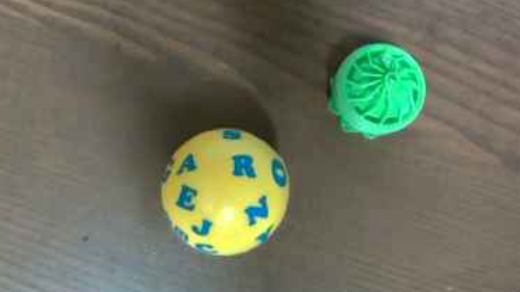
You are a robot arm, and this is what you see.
Could you tell me the width of the round green ribbed toy (centimetres)?

5.4 cm.

